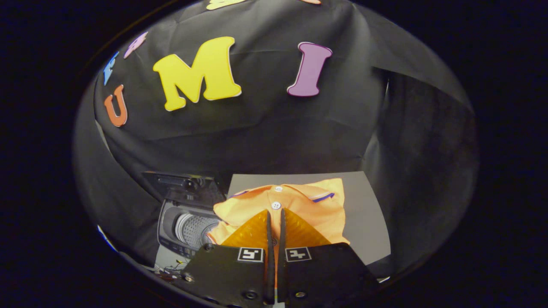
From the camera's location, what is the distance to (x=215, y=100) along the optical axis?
46.7 centimetres

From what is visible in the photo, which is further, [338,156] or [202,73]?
[338,156]

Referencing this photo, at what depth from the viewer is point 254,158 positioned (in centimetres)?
73.7

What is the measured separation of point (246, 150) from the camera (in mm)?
687

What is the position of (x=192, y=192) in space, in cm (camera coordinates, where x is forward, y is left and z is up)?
(38.7, 29.2, -14.4)

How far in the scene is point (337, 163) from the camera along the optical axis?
0.733 meters

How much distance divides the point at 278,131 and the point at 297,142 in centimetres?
11.4

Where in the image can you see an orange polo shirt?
(315,205)

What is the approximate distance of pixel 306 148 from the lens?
2.300 ft

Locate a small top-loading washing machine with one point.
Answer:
(171, 233)

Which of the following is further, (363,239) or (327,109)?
(327,109)

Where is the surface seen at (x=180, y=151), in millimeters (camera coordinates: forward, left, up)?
(641, 553, 24)

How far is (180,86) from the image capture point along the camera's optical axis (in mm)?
378

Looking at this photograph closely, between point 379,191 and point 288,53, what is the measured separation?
0.815 m

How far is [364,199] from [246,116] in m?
0.538

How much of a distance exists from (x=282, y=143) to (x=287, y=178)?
1.182ft

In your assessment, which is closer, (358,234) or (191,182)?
(358,234)

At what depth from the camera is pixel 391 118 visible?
413mm

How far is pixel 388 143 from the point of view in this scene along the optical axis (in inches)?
18.17
